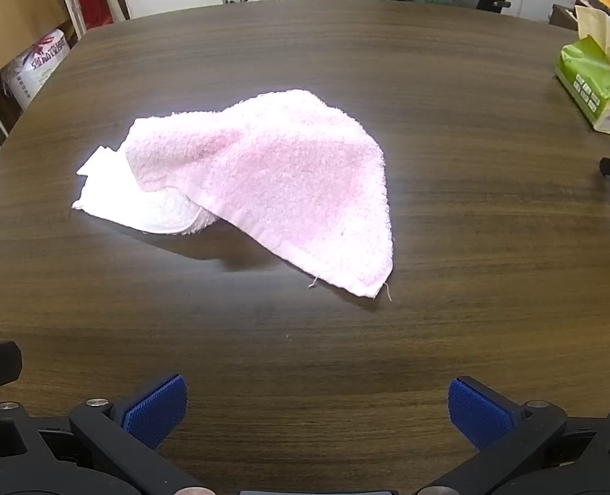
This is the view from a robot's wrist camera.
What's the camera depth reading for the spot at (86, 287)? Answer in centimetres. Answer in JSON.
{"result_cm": 29.7}
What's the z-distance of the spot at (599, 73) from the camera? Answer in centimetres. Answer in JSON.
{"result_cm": 38.4}
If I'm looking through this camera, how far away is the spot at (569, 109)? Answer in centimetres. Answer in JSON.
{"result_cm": 42.7}
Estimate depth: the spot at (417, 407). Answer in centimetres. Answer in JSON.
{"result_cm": 23.9}
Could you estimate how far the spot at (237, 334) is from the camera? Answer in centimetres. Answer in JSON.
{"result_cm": 27.2}
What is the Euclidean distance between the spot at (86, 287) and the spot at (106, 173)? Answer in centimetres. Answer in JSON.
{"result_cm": 12.7}
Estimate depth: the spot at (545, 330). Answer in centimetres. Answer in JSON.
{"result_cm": 26.4}
